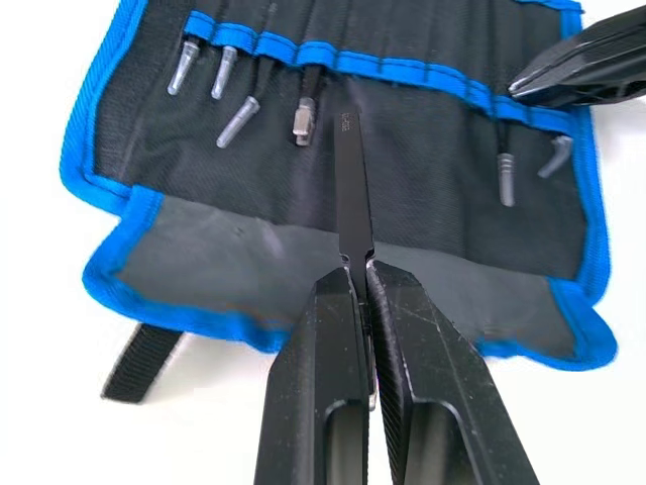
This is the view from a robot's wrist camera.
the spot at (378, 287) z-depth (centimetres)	8.2
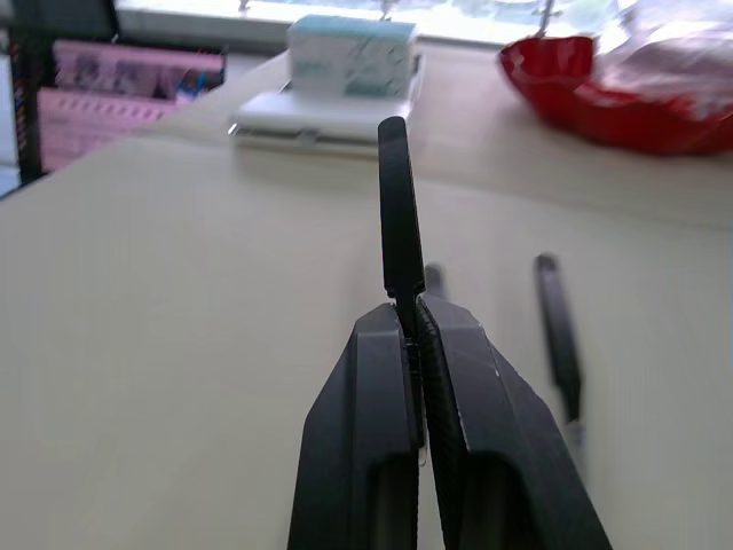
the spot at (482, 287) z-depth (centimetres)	17.5
